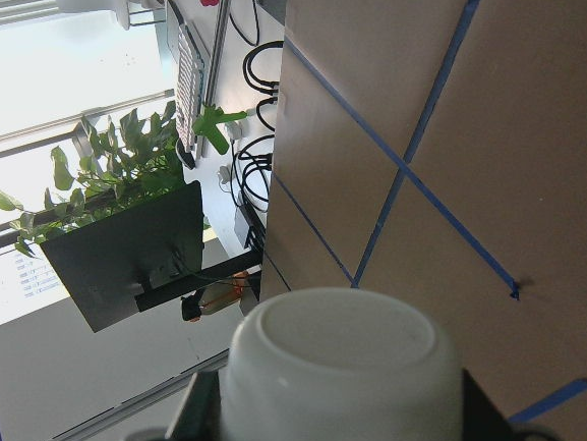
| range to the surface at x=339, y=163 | 58.0cm |
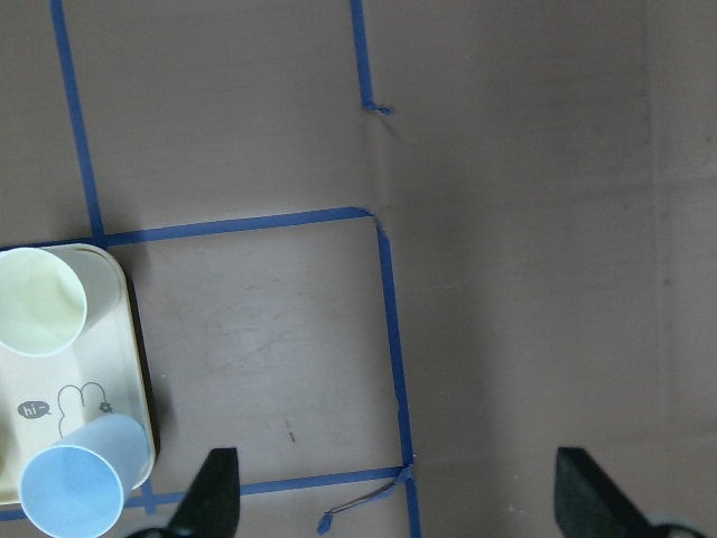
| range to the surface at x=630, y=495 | 48.7cm |
